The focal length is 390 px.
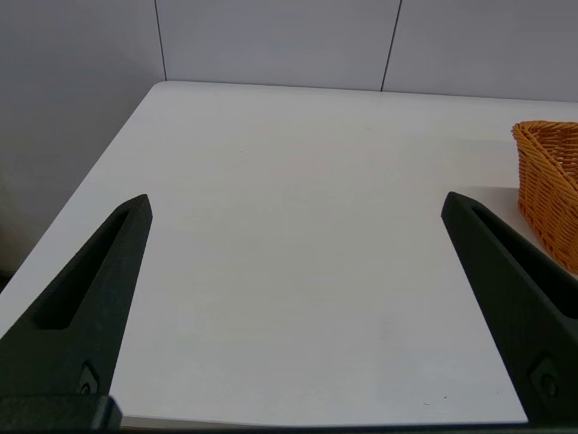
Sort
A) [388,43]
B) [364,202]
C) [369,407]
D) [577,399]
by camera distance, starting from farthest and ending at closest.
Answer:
[388,43] → [364,202] → [369,407] → [577,399]

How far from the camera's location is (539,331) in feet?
0.266

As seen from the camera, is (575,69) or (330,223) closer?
(330,223)

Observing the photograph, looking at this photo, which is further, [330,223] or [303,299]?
[330,223]

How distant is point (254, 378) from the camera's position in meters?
0.292

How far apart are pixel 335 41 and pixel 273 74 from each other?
12.2 centimetres

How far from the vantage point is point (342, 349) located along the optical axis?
12.51 inches

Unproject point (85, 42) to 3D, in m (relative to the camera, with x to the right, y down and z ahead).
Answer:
(-0.356, -0.304, 0.663)

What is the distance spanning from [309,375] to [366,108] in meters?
0.505

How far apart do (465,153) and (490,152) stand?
0.039 metres

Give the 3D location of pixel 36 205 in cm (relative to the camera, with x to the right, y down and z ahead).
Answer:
(-61.1, -2.8, 91.0)

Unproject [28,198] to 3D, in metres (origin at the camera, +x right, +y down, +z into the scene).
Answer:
(-0.623, -0.044, 0.899)

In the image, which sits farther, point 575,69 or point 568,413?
point 575,69

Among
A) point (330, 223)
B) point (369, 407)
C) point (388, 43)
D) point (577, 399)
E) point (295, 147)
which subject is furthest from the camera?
point (388, 43)

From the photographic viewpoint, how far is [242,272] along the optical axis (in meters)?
0.373

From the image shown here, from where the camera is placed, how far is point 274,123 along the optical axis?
61.2 cm

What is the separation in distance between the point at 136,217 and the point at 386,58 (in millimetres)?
687

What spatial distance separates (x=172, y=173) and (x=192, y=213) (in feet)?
0.278

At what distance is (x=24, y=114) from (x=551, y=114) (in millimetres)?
1001

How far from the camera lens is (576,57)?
703 millimetres

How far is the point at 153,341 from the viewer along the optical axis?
309mm

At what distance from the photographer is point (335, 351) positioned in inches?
12.41

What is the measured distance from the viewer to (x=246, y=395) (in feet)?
0.925
